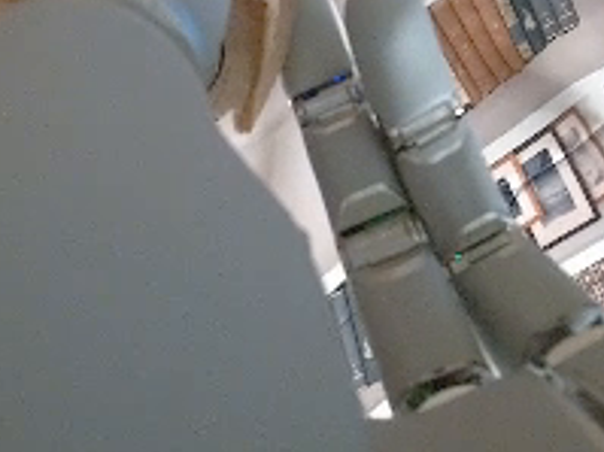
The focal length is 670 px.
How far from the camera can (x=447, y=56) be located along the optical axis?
68.4 cm

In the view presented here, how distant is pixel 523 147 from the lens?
2.327 ft

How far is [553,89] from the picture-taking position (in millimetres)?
727

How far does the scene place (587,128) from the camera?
73.3 centimetres

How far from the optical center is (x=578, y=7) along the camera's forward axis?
72.4cm
